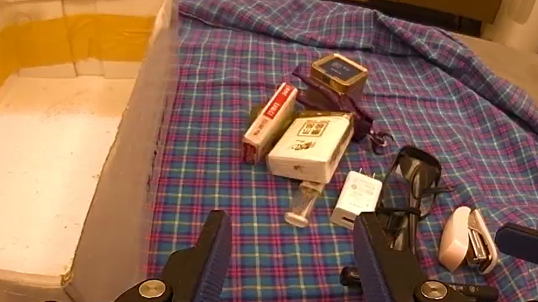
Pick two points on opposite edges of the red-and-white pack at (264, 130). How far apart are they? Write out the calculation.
Actual size ≈ 7.7 cm
Edge pixels: (243, 160), (296, 88)
Apparent size = sqrt((296 - 243)^2 + (160 - 88)^2) = 89 px
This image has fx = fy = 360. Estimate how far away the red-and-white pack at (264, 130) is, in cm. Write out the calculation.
Depth = focal length * actual size / apparent size = 360 * 7.7 / 89 = 31.1 cm
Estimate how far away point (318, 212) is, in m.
0.285
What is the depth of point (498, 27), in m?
1.666
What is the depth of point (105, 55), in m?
0.355
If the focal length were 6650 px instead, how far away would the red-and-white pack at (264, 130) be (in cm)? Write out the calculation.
Depth = focal length * actual size / apparent size = 6650 * 7.7 / 89 = 575.3 cm
